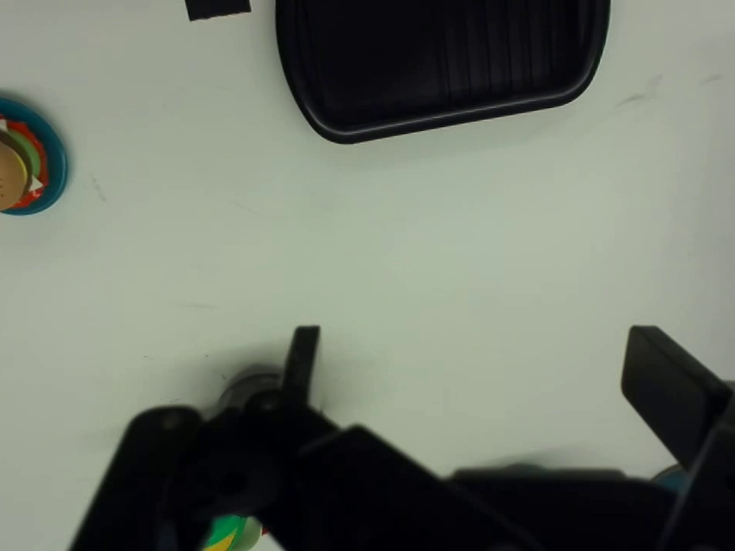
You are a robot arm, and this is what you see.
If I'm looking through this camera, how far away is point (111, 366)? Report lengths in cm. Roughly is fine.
Around 55 cm
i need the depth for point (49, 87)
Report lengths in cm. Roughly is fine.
Around 46 cm
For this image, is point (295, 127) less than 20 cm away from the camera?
No
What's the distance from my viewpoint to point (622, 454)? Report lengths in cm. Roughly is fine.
Around 62 cm
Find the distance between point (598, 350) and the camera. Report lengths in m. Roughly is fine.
Around 0.57 m
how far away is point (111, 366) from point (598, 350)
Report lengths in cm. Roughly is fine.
Around 48 cm
